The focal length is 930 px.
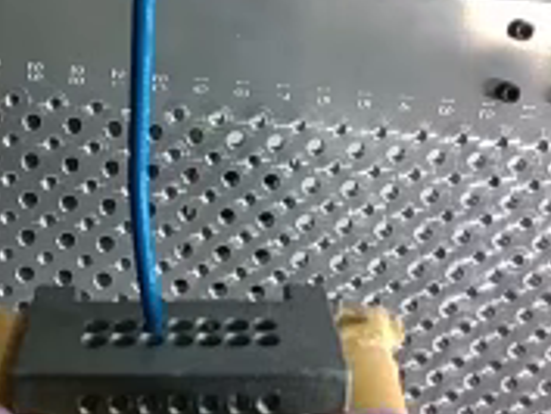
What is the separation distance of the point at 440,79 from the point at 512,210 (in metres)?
0.079

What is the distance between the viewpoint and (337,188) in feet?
1.554

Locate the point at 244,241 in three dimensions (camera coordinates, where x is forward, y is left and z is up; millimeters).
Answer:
(480, 16, -18)

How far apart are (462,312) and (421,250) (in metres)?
0.042

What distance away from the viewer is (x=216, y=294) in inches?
19.10

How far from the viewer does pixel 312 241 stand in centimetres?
48.1

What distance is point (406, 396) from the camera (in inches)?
20.30

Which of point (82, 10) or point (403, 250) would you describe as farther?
point (403, 250)

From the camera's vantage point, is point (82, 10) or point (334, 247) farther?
point (334, 247)

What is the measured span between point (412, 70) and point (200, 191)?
0.386 ft

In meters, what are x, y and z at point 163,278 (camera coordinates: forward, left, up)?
(0.478, 0.057, -0.037)

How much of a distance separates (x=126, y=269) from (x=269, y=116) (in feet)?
0.350

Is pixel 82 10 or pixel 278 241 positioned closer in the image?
pixel 82 10

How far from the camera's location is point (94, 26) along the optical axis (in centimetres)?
43.5

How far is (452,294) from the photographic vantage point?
499mm

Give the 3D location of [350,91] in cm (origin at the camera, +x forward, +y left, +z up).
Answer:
(45.9, -3.6, 5.6)

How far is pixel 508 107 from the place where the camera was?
471 mm

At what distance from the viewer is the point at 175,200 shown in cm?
46.6

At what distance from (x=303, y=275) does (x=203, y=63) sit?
4.78 inches

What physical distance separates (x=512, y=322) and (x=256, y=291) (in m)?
0.134

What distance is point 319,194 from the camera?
0.474 meters
